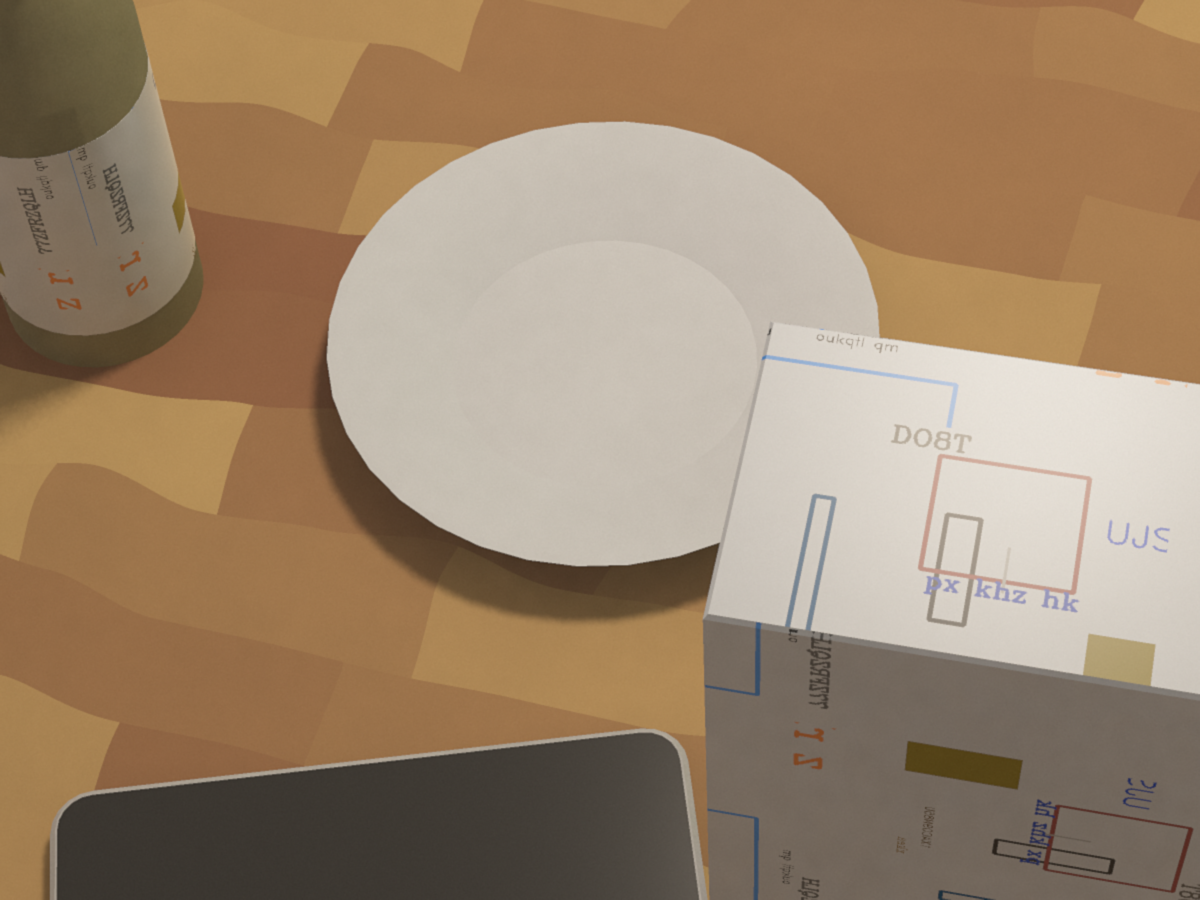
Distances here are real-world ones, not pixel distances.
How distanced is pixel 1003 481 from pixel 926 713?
0.139 feet

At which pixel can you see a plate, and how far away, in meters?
(581, 335), 0.772 meters

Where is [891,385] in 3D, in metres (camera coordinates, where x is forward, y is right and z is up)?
(0.500, 0.052, 0.012)

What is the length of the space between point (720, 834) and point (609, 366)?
24.5cm

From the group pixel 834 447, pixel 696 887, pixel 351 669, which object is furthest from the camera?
pixel 351 669

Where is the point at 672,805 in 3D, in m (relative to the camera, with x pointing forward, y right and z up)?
(0.685, 0.018, -0.087)

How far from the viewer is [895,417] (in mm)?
496

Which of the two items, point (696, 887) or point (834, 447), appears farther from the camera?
point (696, 887)

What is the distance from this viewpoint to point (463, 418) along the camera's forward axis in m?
0.757

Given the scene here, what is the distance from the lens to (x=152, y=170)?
734 mm

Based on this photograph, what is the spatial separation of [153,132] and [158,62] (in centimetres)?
11.9

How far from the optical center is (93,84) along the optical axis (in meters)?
0.695

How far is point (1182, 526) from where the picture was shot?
481mm

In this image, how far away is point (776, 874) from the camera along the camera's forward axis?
0.550m

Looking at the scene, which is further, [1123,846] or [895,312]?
[895,312]

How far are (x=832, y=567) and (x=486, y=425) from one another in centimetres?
28.7

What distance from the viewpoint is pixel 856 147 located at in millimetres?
811

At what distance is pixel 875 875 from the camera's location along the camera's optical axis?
541mm
